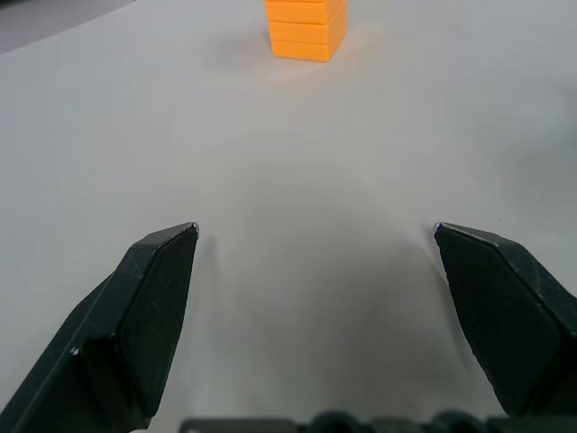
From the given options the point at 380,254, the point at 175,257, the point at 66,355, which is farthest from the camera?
the point at 380,254

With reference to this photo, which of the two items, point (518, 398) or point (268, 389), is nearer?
point (518, 398)

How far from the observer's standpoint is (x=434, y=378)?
8.7 cm

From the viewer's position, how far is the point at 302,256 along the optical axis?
4.43 inches

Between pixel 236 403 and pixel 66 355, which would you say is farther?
pixel 236 403

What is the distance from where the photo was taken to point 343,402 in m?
0.086

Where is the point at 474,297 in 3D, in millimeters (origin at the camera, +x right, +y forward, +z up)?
(42, 80, -18)

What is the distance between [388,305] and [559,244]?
0.181 feet

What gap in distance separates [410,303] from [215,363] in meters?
0.056

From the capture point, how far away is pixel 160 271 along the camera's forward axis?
7.3 cm

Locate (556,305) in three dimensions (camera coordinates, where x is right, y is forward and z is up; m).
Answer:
(0.046, 0.060, -0.015)

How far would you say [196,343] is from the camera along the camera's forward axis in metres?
0.100

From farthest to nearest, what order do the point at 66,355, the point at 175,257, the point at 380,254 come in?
the point at 380,254 > the point at 175,257 > the point at 66,355

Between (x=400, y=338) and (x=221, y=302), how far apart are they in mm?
52

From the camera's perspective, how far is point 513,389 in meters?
0.068

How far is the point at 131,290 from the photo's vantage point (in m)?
0.064

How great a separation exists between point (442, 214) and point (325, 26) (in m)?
0.107

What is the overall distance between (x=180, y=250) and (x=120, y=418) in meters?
0.037

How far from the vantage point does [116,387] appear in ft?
0.203

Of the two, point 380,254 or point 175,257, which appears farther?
point 380,254

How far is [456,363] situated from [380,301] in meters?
0.024

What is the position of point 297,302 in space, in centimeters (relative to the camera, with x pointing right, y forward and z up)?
(0.3, 10.3, -2.5)

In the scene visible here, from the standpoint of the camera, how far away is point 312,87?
17.1cm
